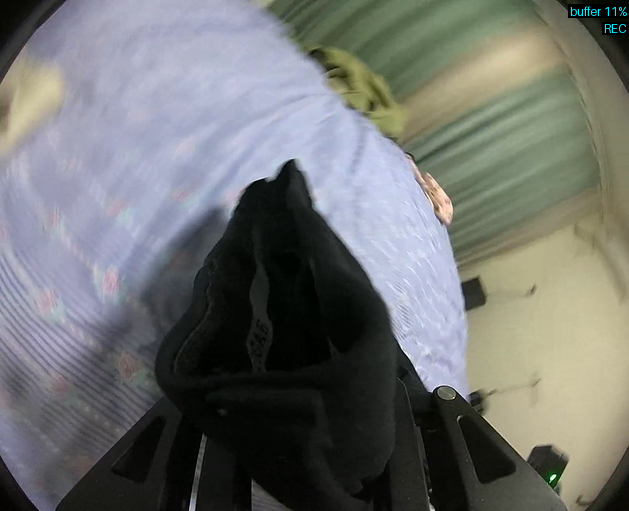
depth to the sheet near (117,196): 15 cm.
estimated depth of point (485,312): 213 cm.
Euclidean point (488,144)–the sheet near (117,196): 229 cm.
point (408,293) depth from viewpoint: 46 cm.
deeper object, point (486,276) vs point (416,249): Point (486,276).
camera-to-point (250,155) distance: 27 cm.
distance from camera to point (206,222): 20 cm.
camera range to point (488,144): 143 cm.
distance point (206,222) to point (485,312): 283 cm.
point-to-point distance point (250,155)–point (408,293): 38 cm.
